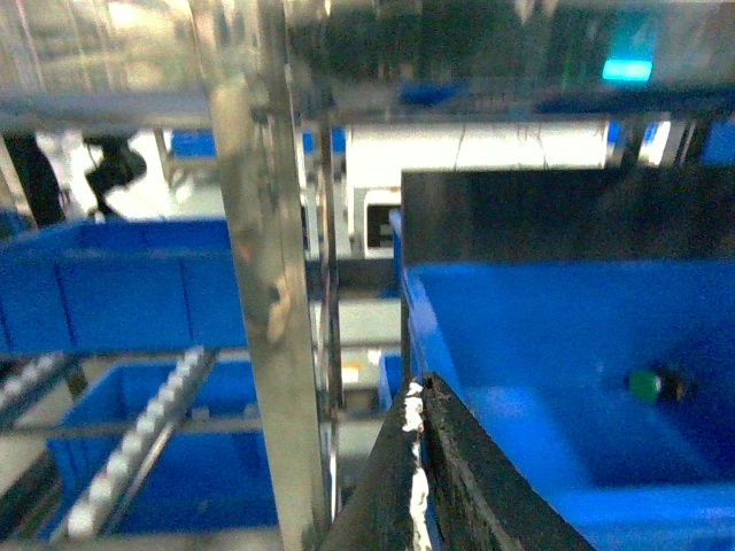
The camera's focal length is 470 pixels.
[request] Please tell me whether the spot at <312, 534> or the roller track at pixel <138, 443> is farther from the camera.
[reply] roller track at pixel <138, 443>
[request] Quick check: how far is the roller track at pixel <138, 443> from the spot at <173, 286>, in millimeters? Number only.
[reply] 259
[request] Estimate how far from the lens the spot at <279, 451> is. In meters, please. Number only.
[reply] 0.295
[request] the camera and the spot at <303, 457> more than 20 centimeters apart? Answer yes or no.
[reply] Yes
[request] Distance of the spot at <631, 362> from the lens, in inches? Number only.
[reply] 23.4
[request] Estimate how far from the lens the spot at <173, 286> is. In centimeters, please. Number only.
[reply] 71.6
